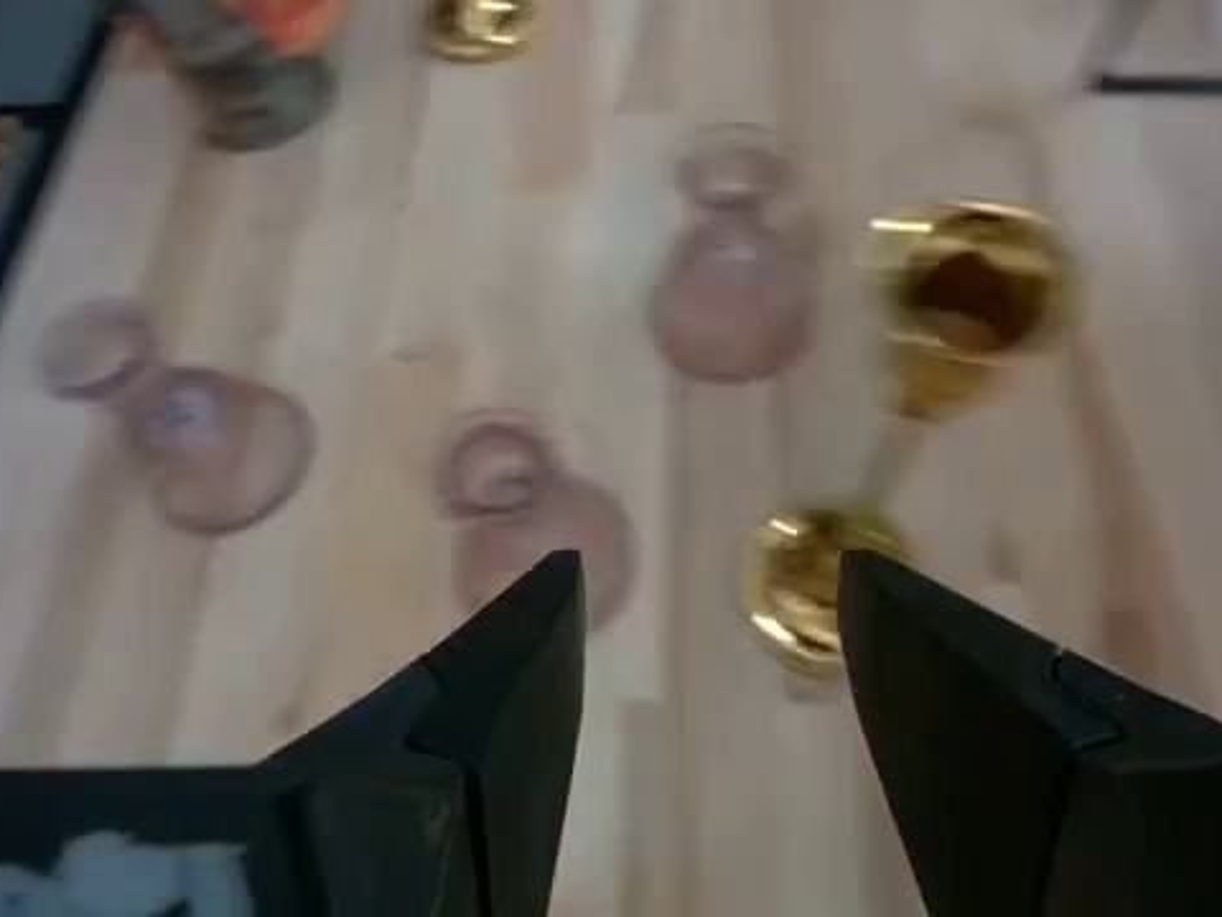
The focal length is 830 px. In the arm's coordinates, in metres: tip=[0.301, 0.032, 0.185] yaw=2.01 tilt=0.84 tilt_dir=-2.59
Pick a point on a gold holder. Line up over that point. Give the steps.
Gold holder: at (973, 268)
Spot straight below the gripper: (748, 761)
Gap right in the picture: about 0.043 m
Gap up in the picture: about 0.058 m
Picture right, in the arm's axes = (cos(yaw), sin(yaw)) = (cos(2.01), sin(2.01)) = (-0.425, 0.905)
Picture up, in the arm's axes = (-sin(yaw), cos(yaw)) = (-0.905, -0.425)
Move = gap right * picture right + gap up * picture up = 0.043 * (-0.425, 0.905) + 0.058 * (-0.905, -0.425) = (-0.071, 0.014) m
New position = tip + move = (0.301, 0.032) + (-0.071, 0.014) = (0.230, 0.046) m
Length of the move = sqrt((-0.071)^2 + 0.014^2) = 0.072 m
Lined up before the move (within 0.02 m)? 0.072 >= 0.02, so no
